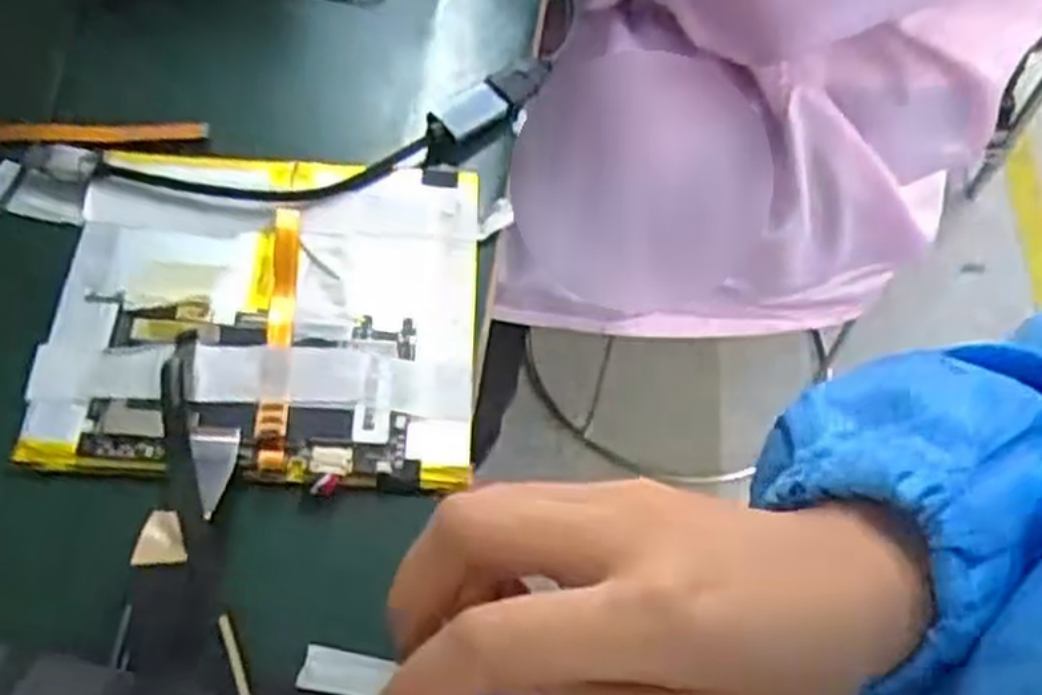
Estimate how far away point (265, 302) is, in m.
0.32
